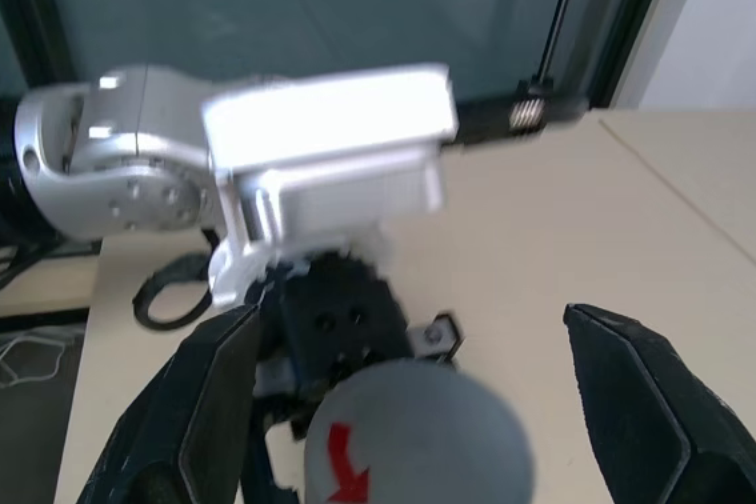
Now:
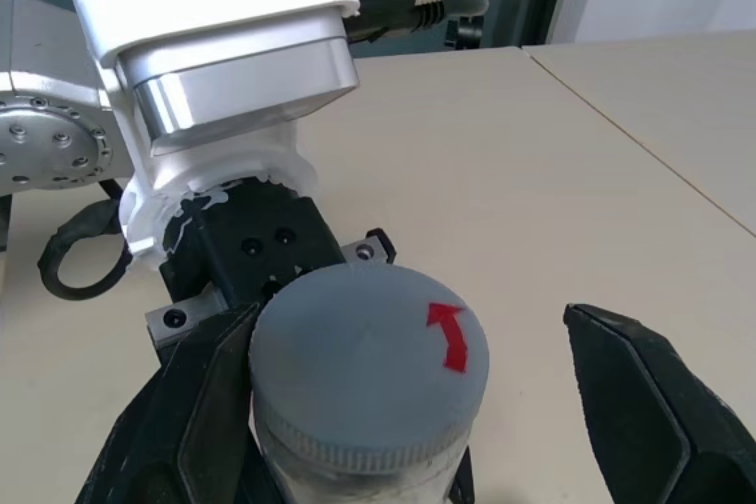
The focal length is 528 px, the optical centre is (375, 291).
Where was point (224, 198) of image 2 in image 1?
[305, 269]
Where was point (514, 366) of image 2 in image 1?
[558, 434]
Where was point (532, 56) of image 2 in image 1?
[602, 120]
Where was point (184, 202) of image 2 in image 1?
[268, 269]
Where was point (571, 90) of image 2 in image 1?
[639, 156]
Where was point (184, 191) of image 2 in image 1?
[270, 256]
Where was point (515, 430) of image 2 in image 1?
[554, 501]
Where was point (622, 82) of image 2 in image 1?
[693, 152]
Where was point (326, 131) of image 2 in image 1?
hidden
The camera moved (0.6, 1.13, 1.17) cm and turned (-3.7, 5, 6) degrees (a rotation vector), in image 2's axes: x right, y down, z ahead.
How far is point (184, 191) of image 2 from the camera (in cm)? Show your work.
Match in image 1: (270, 256)
Lens distortion: small
Without the rotation = (270, 256) rotated by (3.7, -5, -6) degrees = (215, 234)
Shift in y = 234 - 191 = 43 px
Pixels from centre = 234 - 291 = -57 px
Depth = (focal length * move down - pixels from centre * move ahead) / shift = (528 * 1.13 - (-57) * 1.17) / 43 = (596.64 - (-66.69)) / 43 = 663.33 / 43 = 15.4 cm
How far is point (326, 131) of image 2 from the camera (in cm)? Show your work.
Match in image 1: hidden, so can't triangulate
Estimated depth ≈ 56.6 cm
